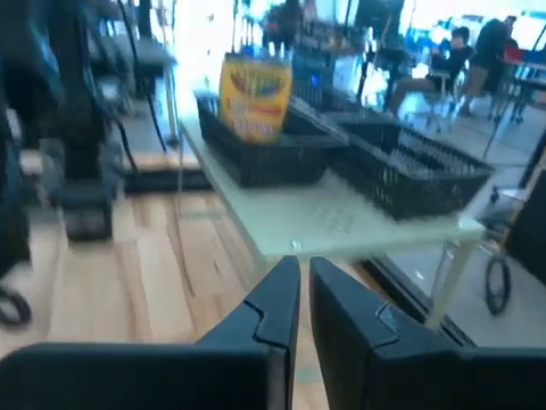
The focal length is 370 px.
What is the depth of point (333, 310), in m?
0.081
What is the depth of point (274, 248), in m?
0.265
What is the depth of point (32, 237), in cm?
47.2
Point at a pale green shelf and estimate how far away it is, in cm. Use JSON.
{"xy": [356, 222], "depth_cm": 31.8}
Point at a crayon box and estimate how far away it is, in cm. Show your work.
Pixel: (254, 93)
Endpoints: (219, 93), (288, 103)
Apparent size = √((288 − 219)² + (103 − 93)²) = 70 px
Real size ≈ 7.4 cm
Distance = focal length × real size / apparent size = 370 × 7.4 / 70 = 39.1 cm
